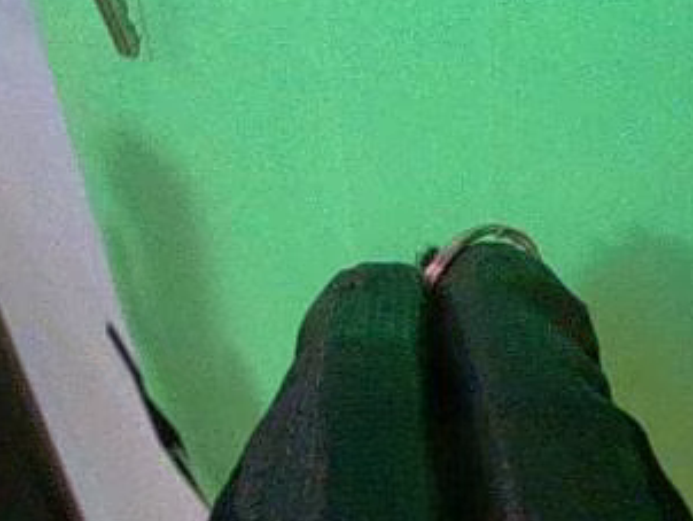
camera distance: the point at (166,283) less than the point at (542,58)? Nope.
Which of the point at (664,214) and the point at (159,21) is at the front, depth-wise? Reply in plain English. Looks like the point at (664,214).
What's the range from the camera to the point at (611,164) (centimeters)? Reply in plain English. Maybe 10.7cm.
i need the depth for the point at (8,329)
Use centimeters. Reply in plain English. I'd estimate 69.7cm.
Is the point at (627,496) out past 3.4cm from the camera? Yep.
